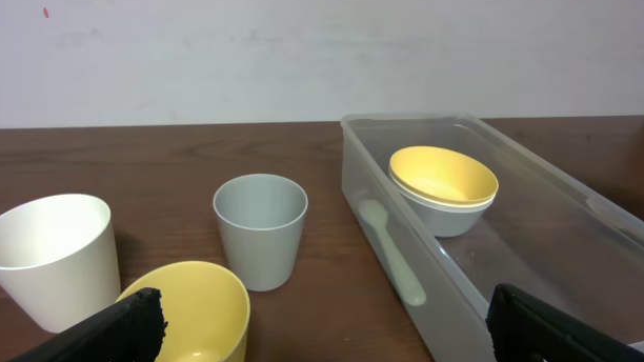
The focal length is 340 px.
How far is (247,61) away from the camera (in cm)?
54.3

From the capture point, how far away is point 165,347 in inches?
9.24

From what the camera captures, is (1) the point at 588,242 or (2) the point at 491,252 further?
(2) the point at 491,252

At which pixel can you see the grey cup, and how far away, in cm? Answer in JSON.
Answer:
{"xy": [260, 229], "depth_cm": 25.2}

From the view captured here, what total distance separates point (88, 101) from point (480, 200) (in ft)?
1.858

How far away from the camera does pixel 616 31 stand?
2.185ft

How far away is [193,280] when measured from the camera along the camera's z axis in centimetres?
22.1

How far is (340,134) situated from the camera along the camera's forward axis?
59.7 centimetres

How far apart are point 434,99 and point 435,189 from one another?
0.997 feet

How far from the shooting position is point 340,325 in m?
0.284

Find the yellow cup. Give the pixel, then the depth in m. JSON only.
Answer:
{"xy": [190, 314], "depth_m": 0.233}

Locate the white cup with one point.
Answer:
[48,255]

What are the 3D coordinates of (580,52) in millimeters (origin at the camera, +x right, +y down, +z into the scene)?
(511, -255, 674)

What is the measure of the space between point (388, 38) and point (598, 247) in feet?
1.402

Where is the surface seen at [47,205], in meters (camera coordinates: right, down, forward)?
(-0.210, 0.019, 0.257)

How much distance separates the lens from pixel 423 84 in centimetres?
63.7

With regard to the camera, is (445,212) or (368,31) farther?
(368,31)

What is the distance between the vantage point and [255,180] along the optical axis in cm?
30.9

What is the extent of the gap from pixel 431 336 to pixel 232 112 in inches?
18.35

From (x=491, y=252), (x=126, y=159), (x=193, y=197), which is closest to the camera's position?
(x=491, y=252)
